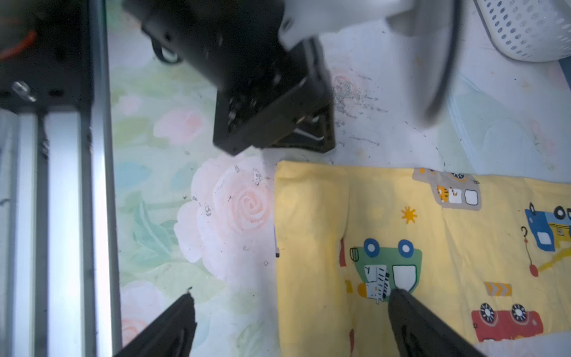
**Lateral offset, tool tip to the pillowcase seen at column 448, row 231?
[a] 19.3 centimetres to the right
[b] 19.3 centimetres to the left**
a

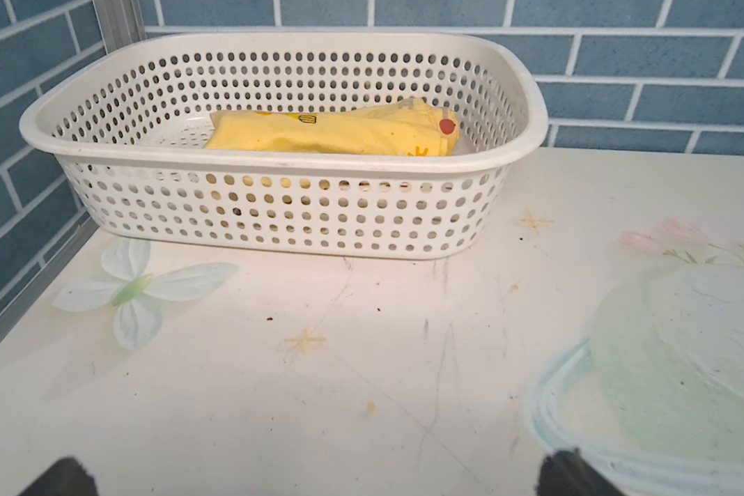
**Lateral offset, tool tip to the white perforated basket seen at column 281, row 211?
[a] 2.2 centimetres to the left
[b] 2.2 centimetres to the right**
a

